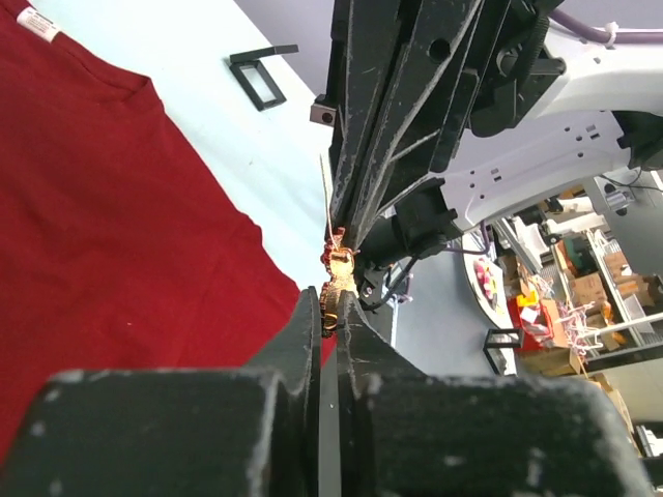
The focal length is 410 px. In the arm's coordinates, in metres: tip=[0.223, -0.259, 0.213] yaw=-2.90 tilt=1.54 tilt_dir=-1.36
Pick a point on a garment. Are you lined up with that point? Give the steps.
Garment: pixel (135, 268)
Going straight down, the gripper lands at: (102, 409)
Error right in the picture: about -0.011 m (measured in the arm's xy plane; from this camera angle, the point appears right of the landing spot)
Error up in the picture: about 0.106 m
Picture right, in the arm's axes = (cos(yaw), sin(yaw)) = (cos(-2.90), sin(-2.90)) = (-0.971, -0.239)
Picture up, in the arm's axes = (-sin(yaw), cos(yaw)) = (0.239, -0.971)
Move = error right * picture right + error up * picture up = -0.011 * (-0.971, -0.239) + 0.106 * (0.239, -0.971) = (0.036, -0.100) m
Goal = tip + move = (0.223, -0.259) + (0.036, -0.100) = (0.259, -0.359) m
Distance to move = sqrt(0.036^2 + (-0.100)^2) = 0.106 m
Lined up (within 0.02 m)? 0.106 >= 0.02, so no
